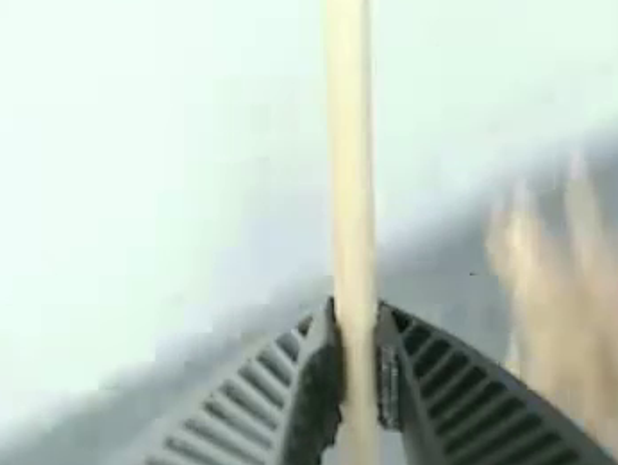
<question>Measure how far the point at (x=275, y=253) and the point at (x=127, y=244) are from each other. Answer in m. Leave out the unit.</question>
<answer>0.092</answer>
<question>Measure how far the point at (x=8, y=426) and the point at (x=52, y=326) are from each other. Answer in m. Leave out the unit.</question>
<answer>0.069</answer>
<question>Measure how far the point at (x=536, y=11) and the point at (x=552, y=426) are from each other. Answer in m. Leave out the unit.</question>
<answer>0.443</answer>
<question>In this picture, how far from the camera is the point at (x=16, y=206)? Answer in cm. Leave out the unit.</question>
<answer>43.3</answer>
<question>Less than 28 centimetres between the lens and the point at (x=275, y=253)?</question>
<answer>No.</answer>
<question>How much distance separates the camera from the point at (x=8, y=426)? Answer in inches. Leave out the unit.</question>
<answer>19.6</answer>
